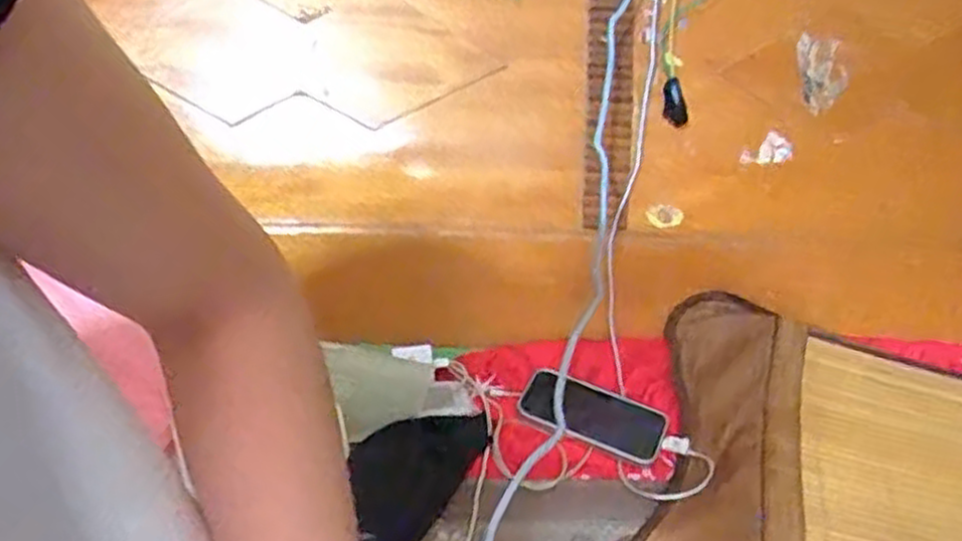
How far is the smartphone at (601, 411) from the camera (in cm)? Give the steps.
Edge pixels: (524, 389), (661, 442)
True size parallel to the image plane: about 15.4 cm
Apparent size = sqrt((661 - 524)^2 + (442 - 389)^2) = 147 px
Focal length: about 790 px
Depth = focal length * true size / apparent size = 790 * 15.4 / 147 = 82.8 cm
